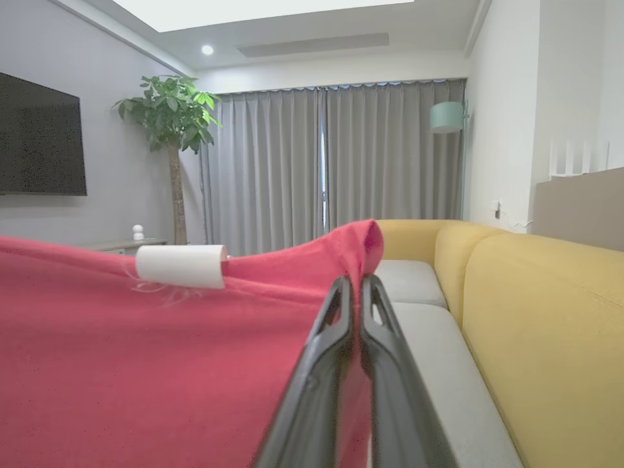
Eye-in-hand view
the surface at 508,37 z-depth: 1.76 m
dist the surface at 508,37 to the surface at 613,132: 0.94 m
the surface at 424,130 distance from viewpoint: 3.24 m
the surface at 398,132 camera range: 3.32 m
more distant: the surface at 613,132 or the surface at 431,78: The surface at 431,78
the surface at 62,179 depth (from camera): 2.38 m
the surface at 121,177 distance to camera: 2.95 m
